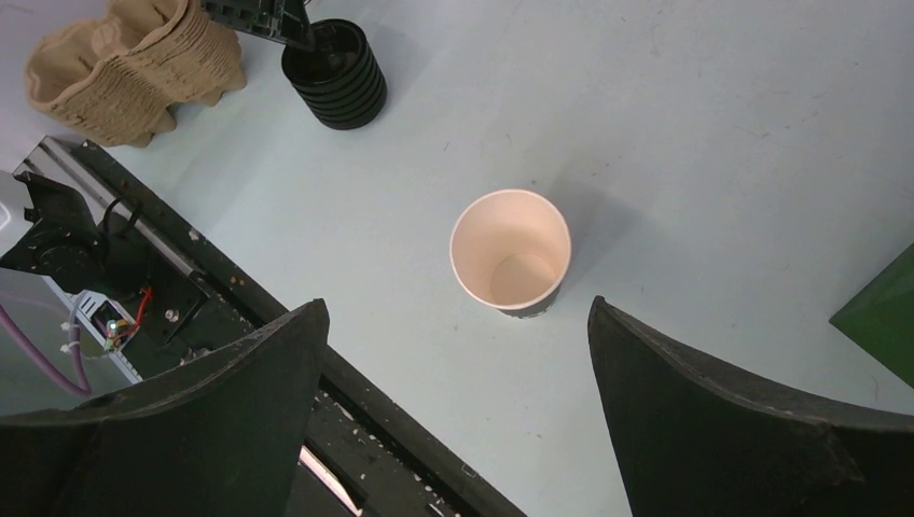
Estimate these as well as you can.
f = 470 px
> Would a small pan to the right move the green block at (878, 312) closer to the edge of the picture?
No.
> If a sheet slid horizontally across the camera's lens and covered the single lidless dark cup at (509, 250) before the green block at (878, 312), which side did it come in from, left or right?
Left.
